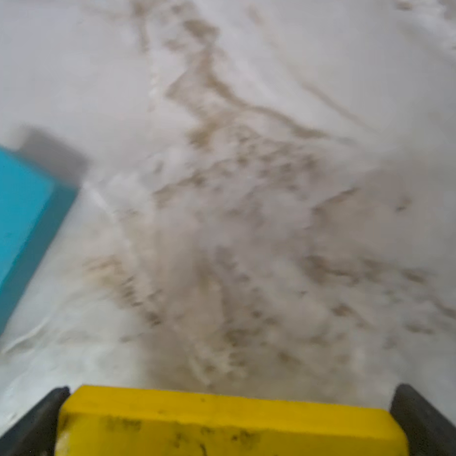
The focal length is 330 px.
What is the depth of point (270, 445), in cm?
7.5
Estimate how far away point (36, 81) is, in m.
0.13
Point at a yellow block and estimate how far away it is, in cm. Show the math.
Location: (152, 450)
Edges: (55, 450), (407, 450)
Apparent size = 407 - 55 = 352 px
Actual size ≈ 8.1 cm
Distance from the camera = focal length · actual size / apparent size = 330 · 8.1 / 352 = 7.6 cm
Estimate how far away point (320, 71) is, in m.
0.12
